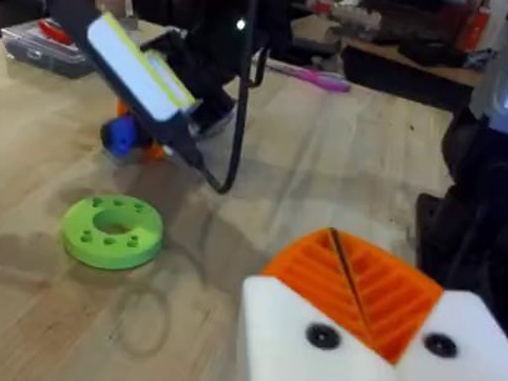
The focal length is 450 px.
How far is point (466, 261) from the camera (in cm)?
45.2
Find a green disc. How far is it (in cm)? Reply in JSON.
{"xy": [112, 224], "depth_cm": 42.5}
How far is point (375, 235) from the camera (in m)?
0.500
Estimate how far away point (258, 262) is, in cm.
42.6
